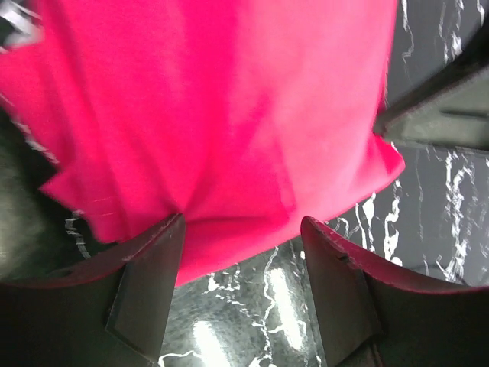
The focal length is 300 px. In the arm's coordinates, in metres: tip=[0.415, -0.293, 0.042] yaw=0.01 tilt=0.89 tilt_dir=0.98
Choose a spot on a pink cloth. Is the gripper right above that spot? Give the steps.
Pink cloth: pixel (225, 114)
Going straight down, the gripper lands at: (235, 222)
Error right in the picture ≈ -0.006 m
Error up in the picture ≈ 0.053 m
Picture right, in the arm's axes = (cos(yaw), sin(yaw)) = (cos(0.01), sin(0.01)) = (1.000, 0.010)
Picture up, in the arm's axes = (-sin(yaw), cos(yaw)) = (-0.010, 1.000)
Move = error right * picture right + error up * picture up = -0.006 * (1.000, 0.010) + 0.053 * (-0.010, 1.000) = (-0.007, 0.053) m
Target = tip + move = (0.415, -0.293) + (-0.007, 0.053) = (0.408, -0.240) m
Distance to move = sqrt((-0.007)^2 + 0.053^2) = 0.053 m
Lined up (within 0.02 m)? 0.053 >= 0.02, so no
